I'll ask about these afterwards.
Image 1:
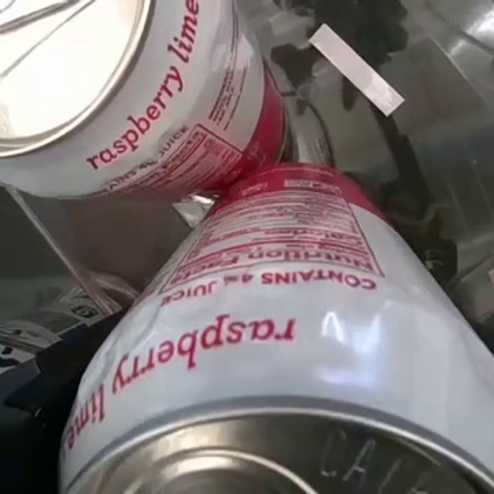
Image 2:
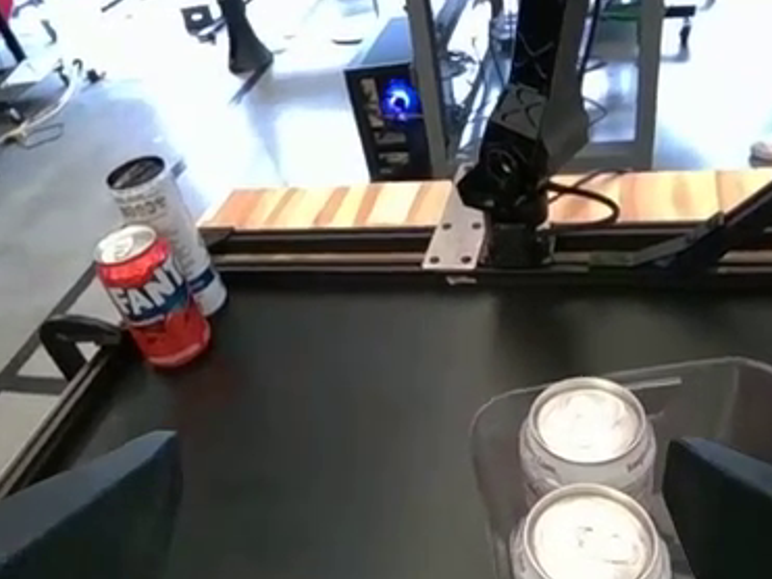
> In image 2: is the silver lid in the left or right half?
Right
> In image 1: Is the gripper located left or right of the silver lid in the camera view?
Right
